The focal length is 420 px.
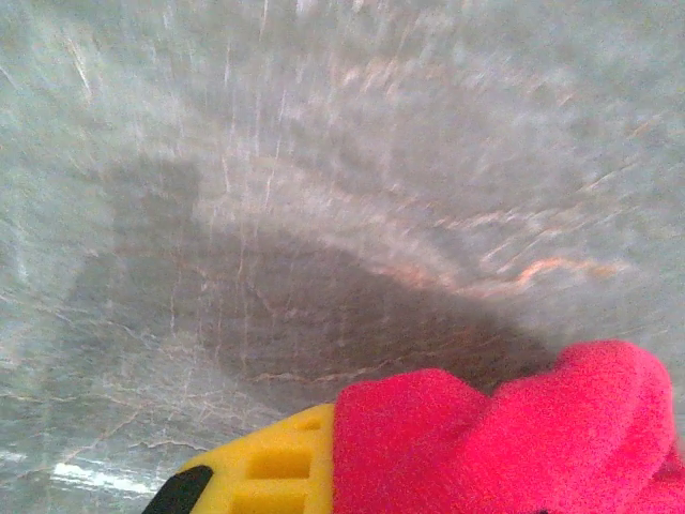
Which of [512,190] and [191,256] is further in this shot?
[512,190]

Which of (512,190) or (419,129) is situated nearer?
(419,129)

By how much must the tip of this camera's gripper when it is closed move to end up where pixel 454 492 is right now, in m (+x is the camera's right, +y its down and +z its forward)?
(0.015, -0.002, -0.036)

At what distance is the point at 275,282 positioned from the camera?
0.579 feet

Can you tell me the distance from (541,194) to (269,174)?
0.150 m

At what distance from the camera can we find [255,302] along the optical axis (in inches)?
6.87

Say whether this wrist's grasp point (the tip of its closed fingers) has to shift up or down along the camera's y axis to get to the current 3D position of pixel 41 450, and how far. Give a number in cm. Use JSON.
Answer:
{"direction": "down", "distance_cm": 3.5}

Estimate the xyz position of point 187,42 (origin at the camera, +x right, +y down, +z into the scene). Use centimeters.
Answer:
(-5.4, -7.8, 15.1)

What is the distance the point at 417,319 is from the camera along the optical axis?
20.8 centimetres

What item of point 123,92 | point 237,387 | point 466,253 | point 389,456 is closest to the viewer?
point 389,456

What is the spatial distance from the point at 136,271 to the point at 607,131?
25.7 centimetres

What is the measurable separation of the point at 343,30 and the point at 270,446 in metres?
0.162

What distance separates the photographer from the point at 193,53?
0.499 ft

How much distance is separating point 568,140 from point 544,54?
48 mm

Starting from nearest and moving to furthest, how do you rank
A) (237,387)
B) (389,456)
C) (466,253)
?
1. (389,456)
2. (237,387)
3. (466,253)

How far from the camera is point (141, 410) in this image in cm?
16.3

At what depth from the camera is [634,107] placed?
0.246m

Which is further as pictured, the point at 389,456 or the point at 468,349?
the point at 468,349

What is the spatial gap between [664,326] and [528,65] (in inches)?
8.26

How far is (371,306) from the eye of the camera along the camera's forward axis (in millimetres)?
196

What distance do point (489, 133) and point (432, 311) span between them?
9.3 cm

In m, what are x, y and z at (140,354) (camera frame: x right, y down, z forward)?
(-0.075, 0.037, 0.160)

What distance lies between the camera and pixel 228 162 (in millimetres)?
163

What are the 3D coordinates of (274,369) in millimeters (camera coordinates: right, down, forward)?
(-27, 48, 182)

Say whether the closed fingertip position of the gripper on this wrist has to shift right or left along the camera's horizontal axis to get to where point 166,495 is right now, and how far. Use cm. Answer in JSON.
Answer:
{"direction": "left", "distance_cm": 2.5}

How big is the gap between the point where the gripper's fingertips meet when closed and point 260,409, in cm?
10.0

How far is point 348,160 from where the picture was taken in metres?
0.181
